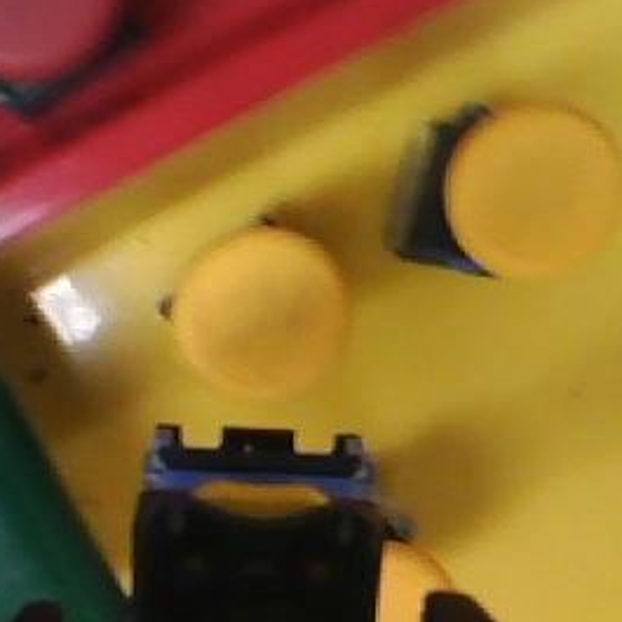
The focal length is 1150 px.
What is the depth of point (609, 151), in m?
0.246
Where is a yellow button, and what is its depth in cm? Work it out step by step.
Location: (533, 195)
Endpoints: (535, 106), (535, 278)
Apparent size = 278 − 106 = 172 px
Physical size ≈ 3.6 cm
Distance from the camera = focal length × physical size / apparent size = 1150 × 3.6 / 172 = 24.1 cm
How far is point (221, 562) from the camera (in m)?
0.121
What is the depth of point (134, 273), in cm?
31.4
